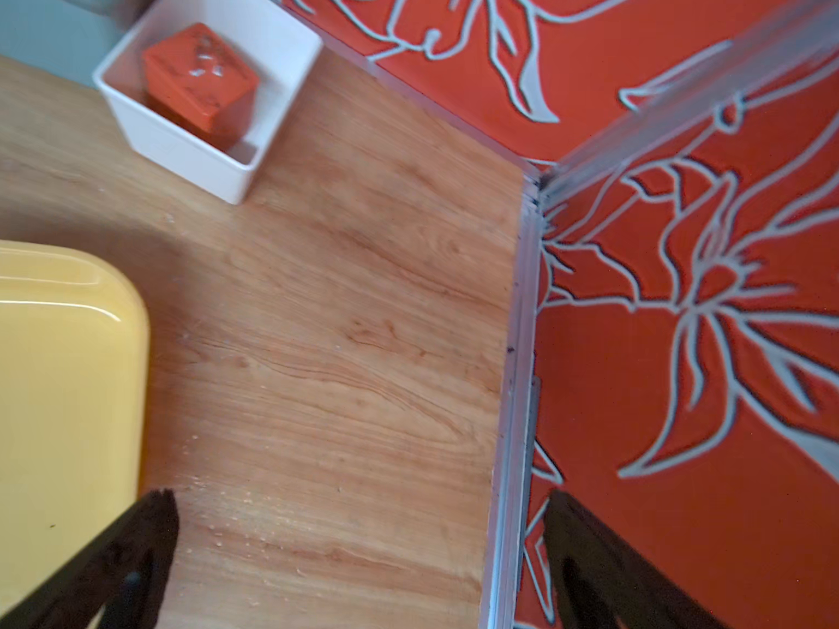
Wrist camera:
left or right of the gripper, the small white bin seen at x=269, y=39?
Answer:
left
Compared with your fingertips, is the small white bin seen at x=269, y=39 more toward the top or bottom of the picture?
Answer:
The small white bin seen at x=269, y=39 is closer to the top edge than the fingertips.
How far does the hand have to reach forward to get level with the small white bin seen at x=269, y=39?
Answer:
Roughly 32.2 cm ahead of the tips.
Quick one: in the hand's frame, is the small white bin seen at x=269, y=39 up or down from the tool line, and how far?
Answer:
You'd move 14.0 cm up.
